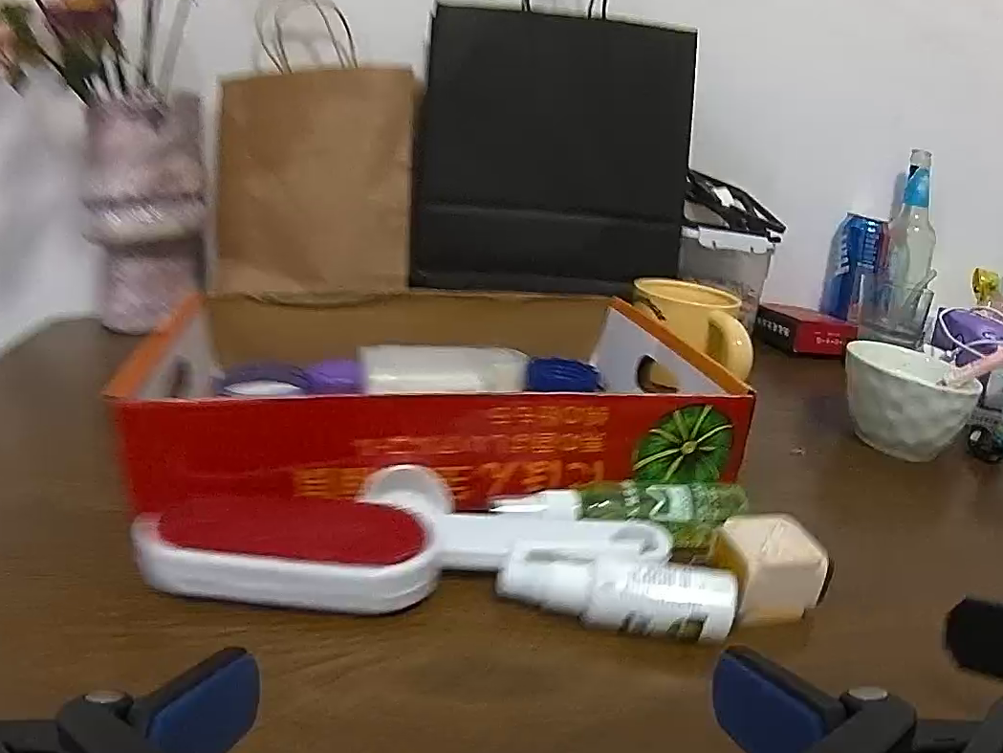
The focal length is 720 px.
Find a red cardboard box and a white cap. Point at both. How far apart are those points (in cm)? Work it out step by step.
Red cardboard box: pixel (185, 440), depth ≈ 31.6 cm
White cap: pixel (563, 505), depth ≈ 34.1 cm
Gap across the image ≈ 18.2 cm
Depth gap = 34.1 − 31.6 = 2.5 cm
Total distance = √(gap across the image² + depth gap²) = √(18.2² + 2.5²) = 18.4 cm
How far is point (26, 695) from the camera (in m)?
0.224
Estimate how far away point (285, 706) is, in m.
0.242
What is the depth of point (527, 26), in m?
0.563
